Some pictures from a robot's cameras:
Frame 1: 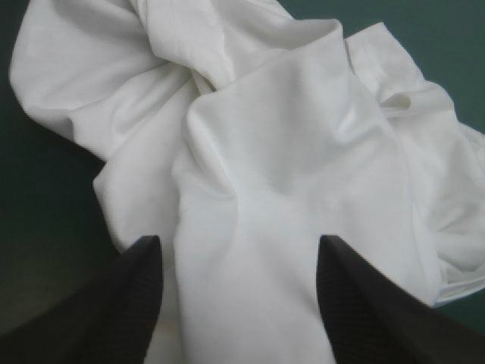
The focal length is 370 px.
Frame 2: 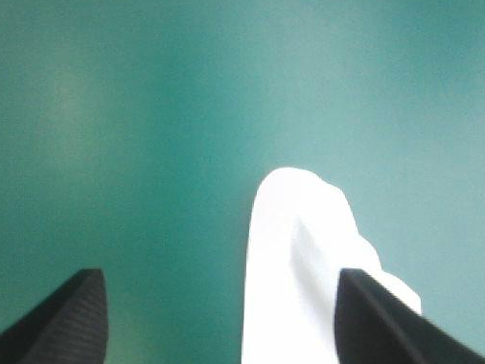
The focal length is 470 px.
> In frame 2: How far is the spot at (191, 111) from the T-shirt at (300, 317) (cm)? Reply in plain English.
They're about 13.7 cm apart.
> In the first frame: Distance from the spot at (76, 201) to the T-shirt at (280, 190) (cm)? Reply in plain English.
That's roughly 12.3 cm.
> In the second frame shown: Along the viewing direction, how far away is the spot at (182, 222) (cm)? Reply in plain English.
Looks like 27.7 cm.
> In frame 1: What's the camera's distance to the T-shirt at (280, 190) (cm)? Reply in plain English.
It's 22.8 cm away.
